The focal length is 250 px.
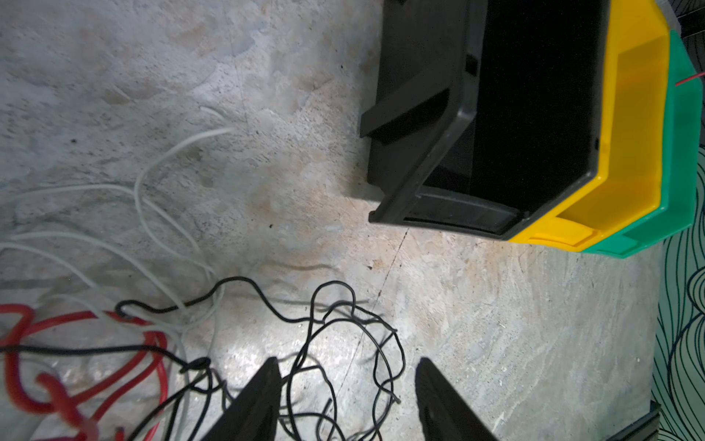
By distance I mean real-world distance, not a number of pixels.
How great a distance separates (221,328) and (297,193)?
7.7 cm

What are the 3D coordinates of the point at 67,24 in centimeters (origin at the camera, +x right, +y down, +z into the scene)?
(-11.0, -7.5, 9.8)

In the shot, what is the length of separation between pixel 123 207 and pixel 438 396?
0.140m

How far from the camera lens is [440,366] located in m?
0.200

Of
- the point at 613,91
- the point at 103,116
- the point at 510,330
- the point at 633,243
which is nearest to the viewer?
the point at 103,116

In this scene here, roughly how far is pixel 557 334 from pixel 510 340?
9.6cm

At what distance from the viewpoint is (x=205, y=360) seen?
0.119 meters

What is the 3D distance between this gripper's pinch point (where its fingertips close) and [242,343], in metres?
0.066

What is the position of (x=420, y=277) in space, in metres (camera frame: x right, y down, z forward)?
(0.055, 0.036, 0.188)

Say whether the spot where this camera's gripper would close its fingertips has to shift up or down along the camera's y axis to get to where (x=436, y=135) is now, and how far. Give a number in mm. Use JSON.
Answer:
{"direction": "up", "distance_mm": 84}

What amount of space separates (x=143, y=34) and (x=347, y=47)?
0.339 ft

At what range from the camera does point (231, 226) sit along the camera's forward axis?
5.00 inches

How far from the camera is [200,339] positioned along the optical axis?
0.400 ft

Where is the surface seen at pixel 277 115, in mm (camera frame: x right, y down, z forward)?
(-38, -57, 136)

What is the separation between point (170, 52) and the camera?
113 mm

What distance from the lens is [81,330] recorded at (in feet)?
0.335

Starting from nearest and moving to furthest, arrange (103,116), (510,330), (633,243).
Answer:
(103,116) → (510,330) → (633,243)

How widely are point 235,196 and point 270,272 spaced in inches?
1.66

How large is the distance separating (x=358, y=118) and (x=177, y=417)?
179 millimetres

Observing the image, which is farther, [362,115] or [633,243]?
[633,243]

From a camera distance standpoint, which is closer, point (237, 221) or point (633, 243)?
point (237, 221)

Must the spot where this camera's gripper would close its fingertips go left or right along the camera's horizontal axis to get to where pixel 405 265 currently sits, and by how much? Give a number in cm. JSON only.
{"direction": "right", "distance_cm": 4.4}

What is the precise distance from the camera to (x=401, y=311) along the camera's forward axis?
180mm

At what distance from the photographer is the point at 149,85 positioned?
110 mm

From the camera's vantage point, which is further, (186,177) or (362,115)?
(362,115)

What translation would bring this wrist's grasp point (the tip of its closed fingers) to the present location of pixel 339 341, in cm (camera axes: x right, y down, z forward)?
(-0.4, 1.7, 6.3)

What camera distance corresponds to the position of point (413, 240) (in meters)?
0.183
